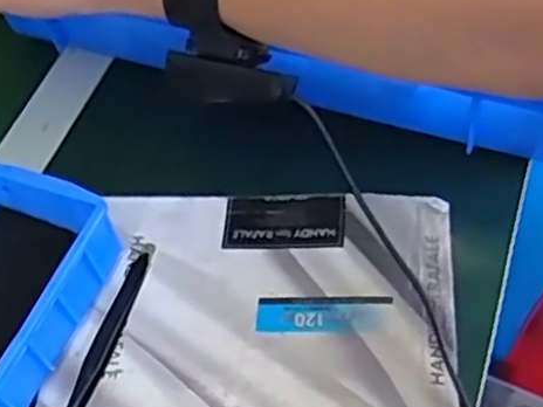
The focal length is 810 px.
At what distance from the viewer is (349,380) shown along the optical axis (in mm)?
422

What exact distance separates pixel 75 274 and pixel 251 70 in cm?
14.5

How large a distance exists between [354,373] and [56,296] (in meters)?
0.16

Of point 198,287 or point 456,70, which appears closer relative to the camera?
point 456,70

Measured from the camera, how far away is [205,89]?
45.0 cm

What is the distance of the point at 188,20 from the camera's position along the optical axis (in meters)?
0.42

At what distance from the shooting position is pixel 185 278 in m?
0.47

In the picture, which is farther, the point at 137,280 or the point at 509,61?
the point at 137,280

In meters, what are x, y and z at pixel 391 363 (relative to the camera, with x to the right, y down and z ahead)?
(0.064, 0.085, 0.424)

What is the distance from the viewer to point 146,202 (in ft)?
1.66

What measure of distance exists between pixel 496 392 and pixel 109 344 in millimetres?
331

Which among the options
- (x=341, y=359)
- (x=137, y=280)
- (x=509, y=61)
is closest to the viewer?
(x=509, y=61)

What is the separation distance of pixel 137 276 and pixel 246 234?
0.223 ft

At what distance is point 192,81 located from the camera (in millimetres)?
449

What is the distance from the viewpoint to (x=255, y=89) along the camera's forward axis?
0.44 m

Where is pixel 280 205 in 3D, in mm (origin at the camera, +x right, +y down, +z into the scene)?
(6, 1, 493)

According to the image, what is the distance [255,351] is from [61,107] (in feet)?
0.78

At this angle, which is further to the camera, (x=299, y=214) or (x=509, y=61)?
(x=299, y=214)

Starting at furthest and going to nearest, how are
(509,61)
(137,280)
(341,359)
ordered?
(137,280) → (341,359) → (509,61)

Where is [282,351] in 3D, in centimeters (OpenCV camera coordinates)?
(0.6, 8.0, 43.8)

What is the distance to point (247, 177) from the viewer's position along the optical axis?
48.7 centimetres

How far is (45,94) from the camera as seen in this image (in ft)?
1.90

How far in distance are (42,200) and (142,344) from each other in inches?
3.94
